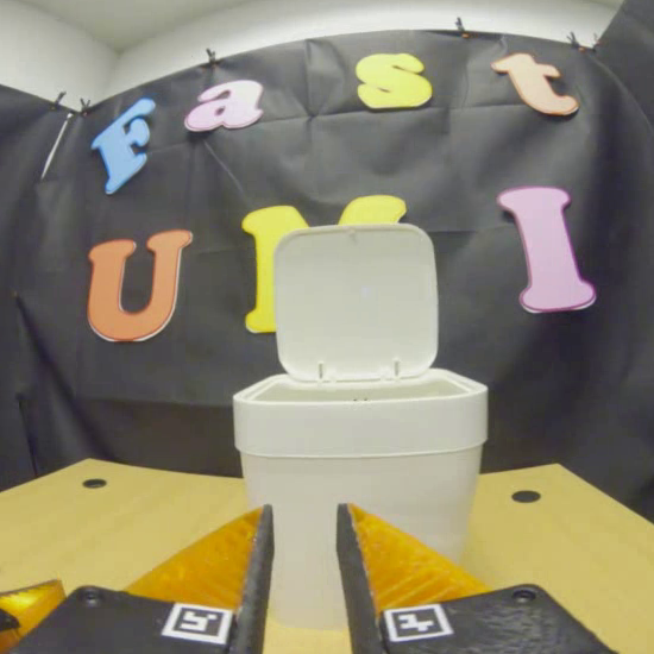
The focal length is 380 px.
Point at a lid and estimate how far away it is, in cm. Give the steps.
Position in the image: (354, 271)
Edges: (274, 304), (436, 300)
Size in the image = sqrt((436 - 274)^2 + (304 - 300)^2) = 162 px
True size ≈ 18.8 cm
Distance = focal length * true size / size in the image = 380 * 18.8 / 162 = 44.1 cm
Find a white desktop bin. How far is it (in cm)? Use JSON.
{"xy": [359, 426], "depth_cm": 24.9}
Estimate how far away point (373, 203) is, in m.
0.733
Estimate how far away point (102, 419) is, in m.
0.842
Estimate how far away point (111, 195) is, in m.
0.880
